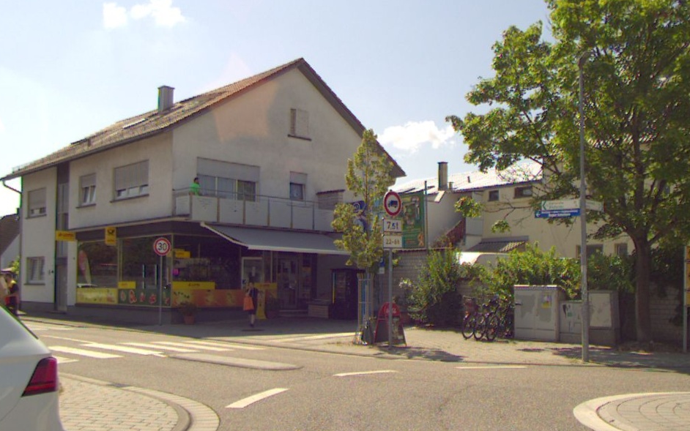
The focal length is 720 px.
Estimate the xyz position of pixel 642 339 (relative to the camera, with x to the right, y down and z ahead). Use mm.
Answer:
(7323, 2970, 17873)

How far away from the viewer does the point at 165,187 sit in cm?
2603

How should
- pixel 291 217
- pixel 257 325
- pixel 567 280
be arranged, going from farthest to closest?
pixel 291 217 > pixel 257 325 > pixel 567 280

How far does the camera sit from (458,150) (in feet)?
66.1

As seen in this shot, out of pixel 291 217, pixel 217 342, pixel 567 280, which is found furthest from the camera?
pixel 291 217

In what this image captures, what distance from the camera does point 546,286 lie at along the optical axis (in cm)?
2012

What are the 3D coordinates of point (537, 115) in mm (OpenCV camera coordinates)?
(5521, -2742, 21204)

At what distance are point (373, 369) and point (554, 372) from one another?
3.07m

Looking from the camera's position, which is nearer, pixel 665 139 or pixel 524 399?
pixel 524 399

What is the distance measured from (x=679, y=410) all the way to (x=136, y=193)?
75.9ft

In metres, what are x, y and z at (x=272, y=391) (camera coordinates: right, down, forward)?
(-1.00, 2.31, 9.72)

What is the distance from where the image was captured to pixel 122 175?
2861 cm

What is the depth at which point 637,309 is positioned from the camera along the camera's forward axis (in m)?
18.4

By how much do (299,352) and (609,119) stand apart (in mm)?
9551

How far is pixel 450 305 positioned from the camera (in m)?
24.2

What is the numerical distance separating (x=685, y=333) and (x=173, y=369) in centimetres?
1346

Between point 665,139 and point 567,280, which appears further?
point 567,280

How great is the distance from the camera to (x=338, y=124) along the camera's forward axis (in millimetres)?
32108

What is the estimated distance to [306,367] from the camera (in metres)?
12.1

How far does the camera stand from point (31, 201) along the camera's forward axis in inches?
1421

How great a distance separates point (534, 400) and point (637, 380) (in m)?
3.10

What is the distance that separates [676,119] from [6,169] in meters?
31.2

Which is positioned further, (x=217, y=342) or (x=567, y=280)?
(x=567, y=280)
